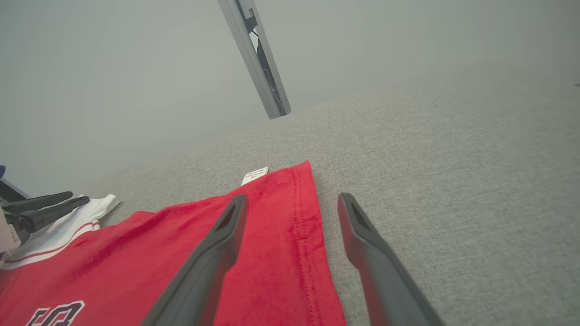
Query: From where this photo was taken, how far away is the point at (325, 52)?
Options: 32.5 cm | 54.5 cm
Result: 54.5 cm
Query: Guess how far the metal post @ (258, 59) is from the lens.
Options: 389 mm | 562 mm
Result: 562 mm
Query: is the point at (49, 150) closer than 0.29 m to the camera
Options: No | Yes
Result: No
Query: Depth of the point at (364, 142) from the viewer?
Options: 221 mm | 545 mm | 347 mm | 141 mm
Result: 221 mm
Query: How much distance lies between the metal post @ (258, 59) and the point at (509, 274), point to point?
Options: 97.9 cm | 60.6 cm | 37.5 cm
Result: 60.6 cm
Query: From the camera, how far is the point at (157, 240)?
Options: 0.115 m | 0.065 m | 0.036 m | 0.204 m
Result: 0.204 m
